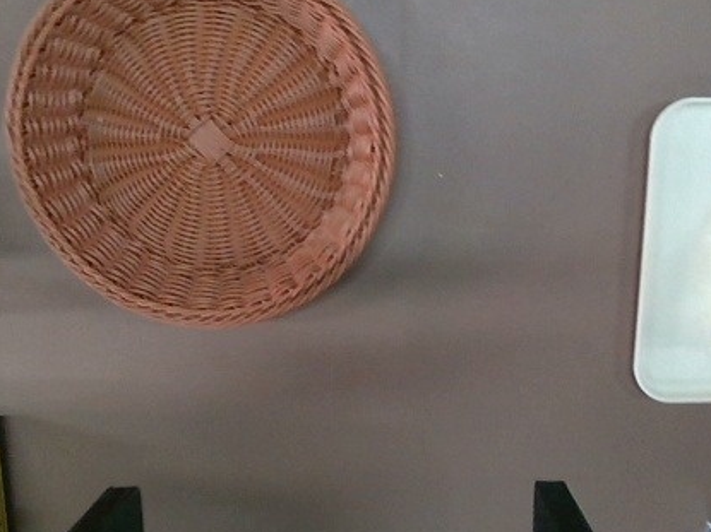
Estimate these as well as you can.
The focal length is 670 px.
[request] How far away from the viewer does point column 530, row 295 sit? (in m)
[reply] about 0.57 metres
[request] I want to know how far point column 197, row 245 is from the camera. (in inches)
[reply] about 22 inches
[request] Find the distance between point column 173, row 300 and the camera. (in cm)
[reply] about 54 centimetres
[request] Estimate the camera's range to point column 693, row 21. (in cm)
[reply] about 52 centimetres
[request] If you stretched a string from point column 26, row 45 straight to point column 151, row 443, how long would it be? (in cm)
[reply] about 35 centimetres
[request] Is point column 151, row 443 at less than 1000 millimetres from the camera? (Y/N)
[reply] Y
